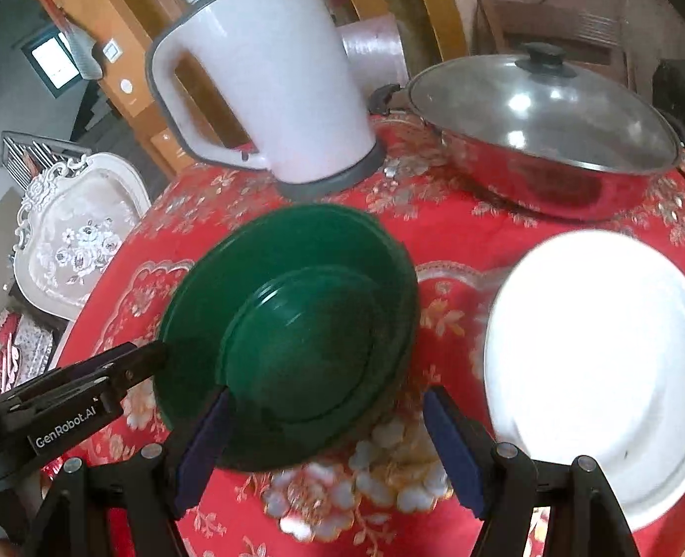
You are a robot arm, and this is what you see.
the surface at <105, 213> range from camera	62.7 centimetres
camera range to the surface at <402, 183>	29.4 centimetres
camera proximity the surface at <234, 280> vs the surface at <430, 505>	The surface at <430, 505>
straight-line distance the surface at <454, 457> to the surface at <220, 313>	19.9 centimetres
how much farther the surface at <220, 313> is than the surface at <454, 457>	14.7 centimetres
